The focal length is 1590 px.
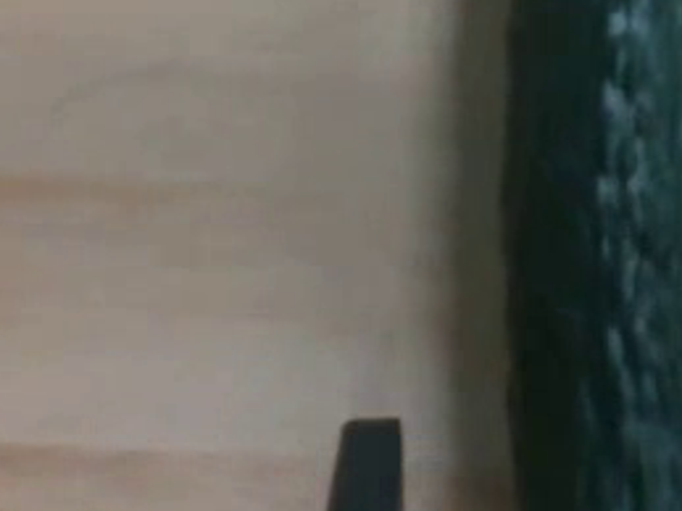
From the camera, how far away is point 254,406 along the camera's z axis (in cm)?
27.3

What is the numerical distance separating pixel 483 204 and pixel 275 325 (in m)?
0.04

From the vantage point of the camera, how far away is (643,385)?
22.8cm

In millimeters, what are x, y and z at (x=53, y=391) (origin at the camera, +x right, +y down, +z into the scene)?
(-48, 23, 278)

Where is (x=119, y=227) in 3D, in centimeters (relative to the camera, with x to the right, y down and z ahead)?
(-3.8, -0.5, 28.4)

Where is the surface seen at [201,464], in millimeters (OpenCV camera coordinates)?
(-23, 35, 272)

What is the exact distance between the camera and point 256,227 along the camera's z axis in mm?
281

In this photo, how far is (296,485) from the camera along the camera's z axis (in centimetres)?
26.8

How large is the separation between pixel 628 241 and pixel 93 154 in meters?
0.10

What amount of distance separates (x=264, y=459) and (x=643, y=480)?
71mm

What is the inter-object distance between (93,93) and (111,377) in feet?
0.17

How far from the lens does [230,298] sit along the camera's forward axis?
0.915ft

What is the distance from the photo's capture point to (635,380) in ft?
0.75

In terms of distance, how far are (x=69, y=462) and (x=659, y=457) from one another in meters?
0.10

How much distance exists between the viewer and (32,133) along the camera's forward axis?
289 mm

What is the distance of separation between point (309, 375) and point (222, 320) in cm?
1.8

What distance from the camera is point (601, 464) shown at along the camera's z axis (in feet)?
0.75

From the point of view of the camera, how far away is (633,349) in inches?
8.99
